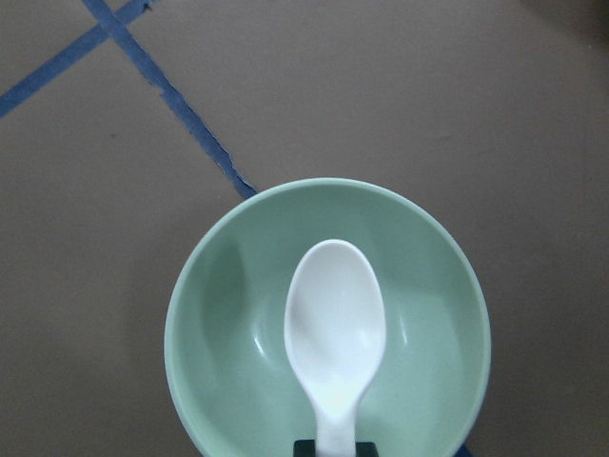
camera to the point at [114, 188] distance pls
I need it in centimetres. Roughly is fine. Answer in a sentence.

In this image, the depth of the point at [114, 188] is roughly 23 cm.

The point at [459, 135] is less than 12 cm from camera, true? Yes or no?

no

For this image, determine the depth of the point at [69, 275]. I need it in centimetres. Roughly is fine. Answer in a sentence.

Looking through the camera, the point at [69, 275] is about 23 cm away.

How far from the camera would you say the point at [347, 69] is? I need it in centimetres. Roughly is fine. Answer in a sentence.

From the lens, the point at [347, 69] is about 25 cm away.

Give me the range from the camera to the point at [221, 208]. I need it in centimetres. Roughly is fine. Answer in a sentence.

The point at [221, 208] sits 24 cm from the camera.

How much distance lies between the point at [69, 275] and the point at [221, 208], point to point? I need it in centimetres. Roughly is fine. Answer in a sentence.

The segment joining the point at [69, 275] and the point at [221, 208] has a length of 9 cm.

